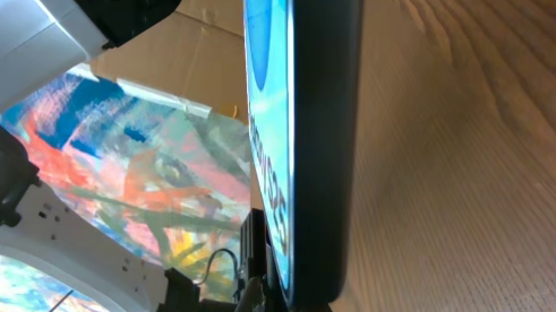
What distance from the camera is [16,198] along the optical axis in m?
0.313

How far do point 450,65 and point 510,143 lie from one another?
98mm

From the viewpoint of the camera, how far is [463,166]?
0.259 metres

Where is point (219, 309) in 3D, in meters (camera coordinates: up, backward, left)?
(-0.208, -0.488, 0.080)

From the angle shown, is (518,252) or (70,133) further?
(70,133)

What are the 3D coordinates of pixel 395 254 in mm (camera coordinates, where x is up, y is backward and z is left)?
(-80, -296, -95)

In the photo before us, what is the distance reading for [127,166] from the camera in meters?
1.056

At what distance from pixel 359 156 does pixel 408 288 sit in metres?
0.157

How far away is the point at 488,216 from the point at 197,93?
0.770 meters

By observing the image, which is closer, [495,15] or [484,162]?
[484,162]

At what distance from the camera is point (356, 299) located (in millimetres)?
326

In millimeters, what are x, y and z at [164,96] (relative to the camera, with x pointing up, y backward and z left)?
(145, -900, 277)

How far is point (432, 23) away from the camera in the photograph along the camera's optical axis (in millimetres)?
344

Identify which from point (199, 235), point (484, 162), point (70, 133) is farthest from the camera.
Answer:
point (199, 235)

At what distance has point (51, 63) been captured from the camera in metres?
0.223

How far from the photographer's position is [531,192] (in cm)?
20.8

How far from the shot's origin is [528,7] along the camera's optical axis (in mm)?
250

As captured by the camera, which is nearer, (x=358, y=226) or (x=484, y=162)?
(x=484, y=162)

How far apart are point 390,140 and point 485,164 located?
0.115 meters

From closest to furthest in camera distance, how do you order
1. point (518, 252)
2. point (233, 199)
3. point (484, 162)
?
1. point (518, 252)
2. point (484, 162)
3. point (233, 199)

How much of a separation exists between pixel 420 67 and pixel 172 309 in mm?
387

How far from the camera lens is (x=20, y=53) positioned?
0.214m

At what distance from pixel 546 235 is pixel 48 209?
0.387 metres
